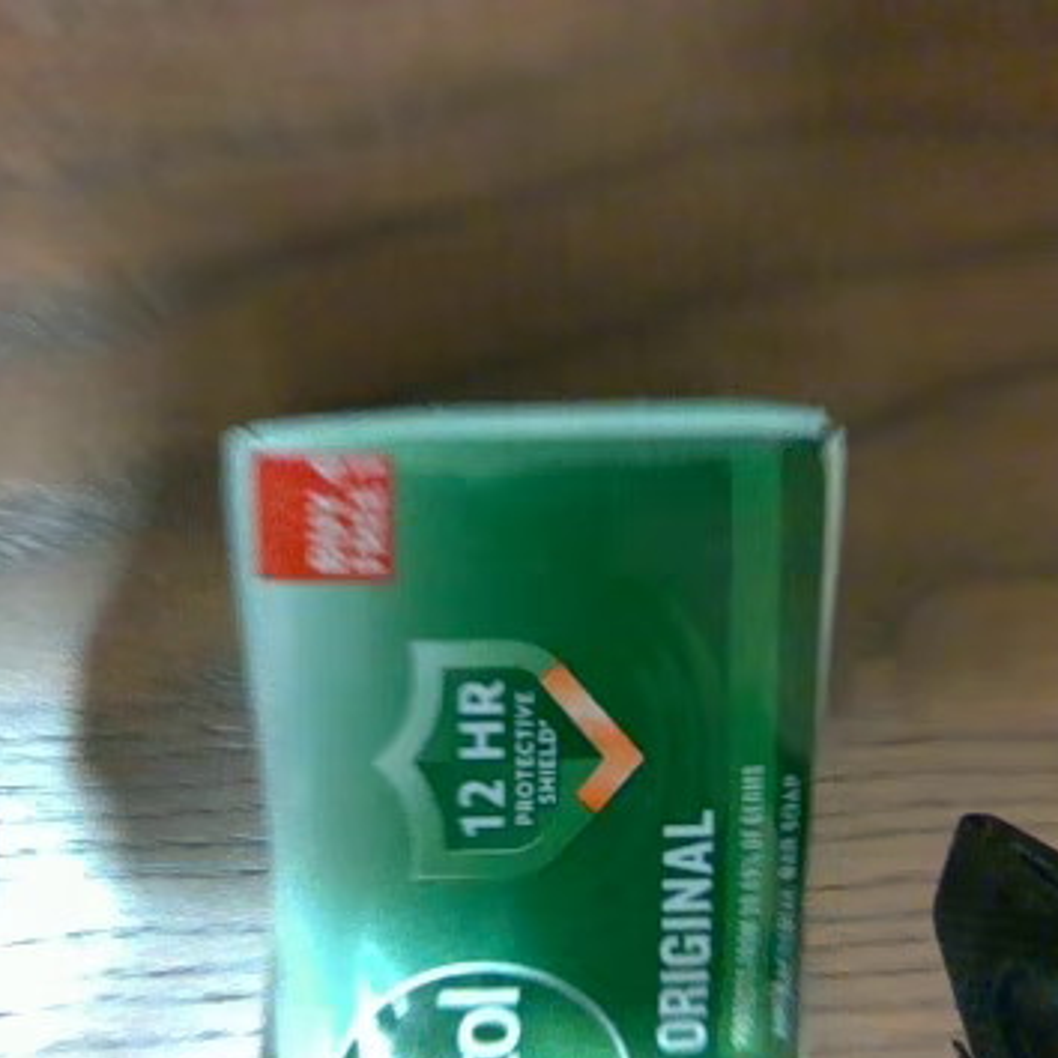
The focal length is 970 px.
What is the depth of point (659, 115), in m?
0.105
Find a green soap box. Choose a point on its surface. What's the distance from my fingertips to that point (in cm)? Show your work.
Where the fingertips would meet: at (454, 889), depth ≈ 9.5 cm
Green soap box: at (536, 578), depth ≈ 8.2 cm
Forward = object depth - fingertip depth = 8.2 - 9.5 = -1.3 cm
Right of the fingertips ≈ 0.7 cm
Down from the fingertips ≈ -3.1 cm
Straight-line distance = √(forward² + right² + down²) = √((-1.3)² + 0.7² + (-3.1)²) = 3.4 cm
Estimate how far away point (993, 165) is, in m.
0.107
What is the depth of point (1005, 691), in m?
0.116
